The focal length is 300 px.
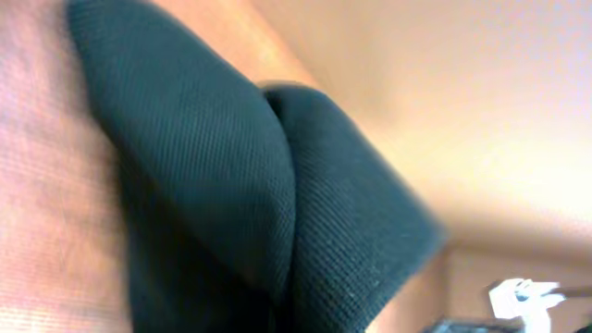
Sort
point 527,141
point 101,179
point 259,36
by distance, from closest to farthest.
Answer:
1. point 101,179
2. point 259,36
3. point 527,141

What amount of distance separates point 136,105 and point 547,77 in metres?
0.408

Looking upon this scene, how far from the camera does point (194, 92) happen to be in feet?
0.596

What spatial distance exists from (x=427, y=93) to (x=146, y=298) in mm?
391

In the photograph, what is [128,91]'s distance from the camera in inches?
7.15

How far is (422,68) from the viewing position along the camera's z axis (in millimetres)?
366

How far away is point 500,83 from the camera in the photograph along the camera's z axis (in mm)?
354

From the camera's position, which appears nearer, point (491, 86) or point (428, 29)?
point (428, 29)

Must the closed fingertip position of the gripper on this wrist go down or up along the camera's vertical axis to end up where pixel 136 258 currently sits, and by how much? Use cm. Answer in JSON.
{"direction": "down", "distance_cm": 3.1}

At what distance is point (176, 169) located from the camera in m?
0.170

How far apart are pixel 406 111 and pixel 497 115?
0.117m

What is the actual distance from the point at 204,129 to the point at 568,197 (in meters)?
0.660

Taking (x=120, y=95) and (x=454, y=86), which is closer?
(x=120, y=95)

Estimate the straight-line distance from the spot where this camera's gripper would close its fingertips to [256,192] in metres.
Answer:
0.056

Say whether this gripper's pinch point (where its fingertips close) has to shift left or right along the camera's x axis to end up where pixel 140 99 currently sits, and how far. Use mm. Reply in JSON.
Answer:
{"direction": "left", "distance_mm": 94}

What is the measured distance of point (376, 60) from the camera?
37.5cm

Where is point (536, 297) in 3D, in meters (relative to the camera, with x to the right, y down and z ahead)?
(0.285, 0.155, 0.352)

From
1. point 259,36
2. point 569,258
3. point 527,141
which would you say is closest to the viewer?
point 259,36

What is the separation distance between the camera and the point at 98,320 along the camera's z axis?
0.637 feet

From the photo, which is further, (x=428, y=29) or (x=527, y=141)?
(x=527, y=141)

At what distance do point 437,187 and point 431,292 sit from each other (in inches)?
12.68

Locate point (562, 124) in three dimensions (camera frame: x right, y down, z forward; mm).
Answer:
(345, -55, 385)

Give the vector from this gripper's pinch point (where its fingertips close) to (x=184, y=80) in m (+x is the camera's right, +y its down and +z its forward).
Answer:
(-0.069, -0.087, 0.090)

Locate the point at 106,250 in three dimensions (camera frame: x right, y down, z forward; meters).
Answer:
(-0.129, 0.056, 0.201)

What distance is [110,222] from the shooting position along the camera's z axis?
0.670 ft

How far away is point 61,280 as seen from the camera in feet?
0.596

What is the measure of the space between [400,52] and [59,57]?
1.072 ft
